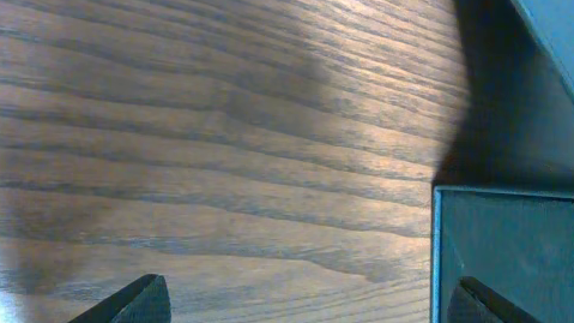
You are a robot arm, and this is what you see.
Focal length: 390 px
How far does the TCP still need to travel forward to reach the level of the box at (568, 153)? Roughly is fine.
~7 in
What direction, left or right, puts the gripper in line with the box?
Right
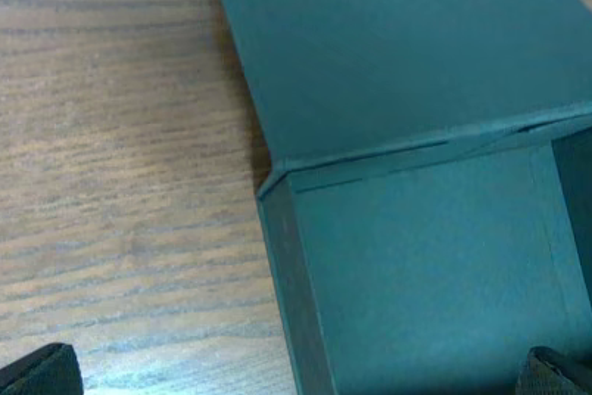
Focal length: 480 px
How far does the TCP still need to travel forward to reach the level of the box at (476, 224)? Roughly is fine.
~8 in
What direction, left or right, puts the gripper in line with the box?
Right
